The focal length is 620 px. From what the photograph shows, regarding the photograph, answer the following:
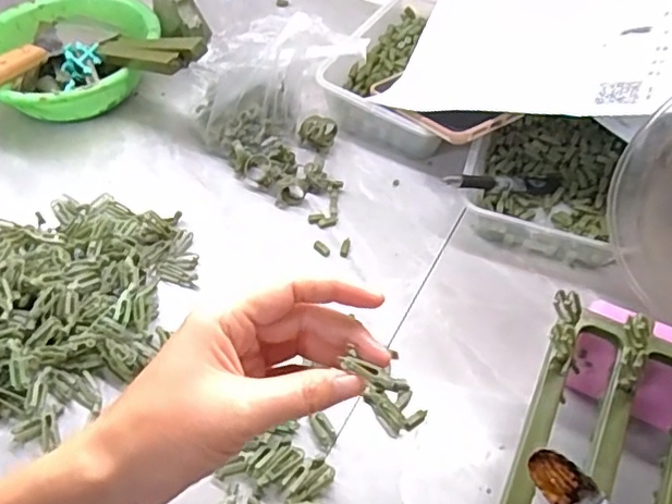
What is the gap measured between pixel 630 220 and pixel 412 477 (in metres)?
0.244

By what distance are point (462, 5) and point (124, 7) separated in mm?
375

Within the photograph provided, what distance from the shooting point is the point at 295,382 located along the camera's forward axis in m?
0.295

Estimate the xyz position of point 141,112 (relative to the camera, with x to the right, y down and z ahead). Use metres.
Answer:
(-0.217, -0.155, 0.667)

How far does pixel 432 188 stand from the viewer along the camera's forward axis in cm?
59.1

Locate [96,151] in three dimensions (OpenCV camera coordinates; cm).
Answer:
(-24.7, -10.3, 61.6)

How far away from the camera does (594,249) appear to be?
527 mm

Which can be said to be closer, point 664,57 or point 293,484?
point 293,484

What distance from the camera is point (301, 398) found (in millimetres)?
291

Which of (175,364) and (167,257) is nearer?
(175,364)

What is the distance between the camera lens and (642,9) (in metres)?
0.558

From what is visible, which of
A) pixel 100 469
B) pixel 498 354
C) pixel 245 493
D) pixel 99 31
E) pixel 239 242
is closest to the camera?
pixel 100 469

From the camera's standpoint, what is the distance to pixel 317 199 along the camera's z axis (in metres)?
0.574

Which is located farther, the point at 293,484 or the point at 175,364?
the point at 293,484

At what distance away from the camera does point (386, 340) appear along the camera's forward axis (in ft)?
1.596

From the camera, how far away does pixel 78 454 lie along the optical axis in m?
0.268

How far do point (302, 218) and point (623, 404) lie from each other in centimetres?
29.4

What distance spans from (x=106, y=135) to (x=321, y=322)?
0.419 metres

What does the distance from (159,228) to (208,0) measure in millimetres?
420

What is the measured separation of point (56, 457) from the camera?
0.885ft

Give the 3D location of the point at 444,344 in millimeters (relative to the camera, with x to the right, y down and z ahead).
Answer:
(82, 70, 487)

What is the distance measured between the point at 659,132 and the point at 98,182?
18.62 inches

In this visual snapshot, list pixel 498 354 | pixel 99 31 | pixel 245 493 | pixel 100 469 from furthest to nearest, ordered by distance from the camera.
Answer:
pixel 99 31
pixel 498 354
pixel 245 493
pixel 100 469
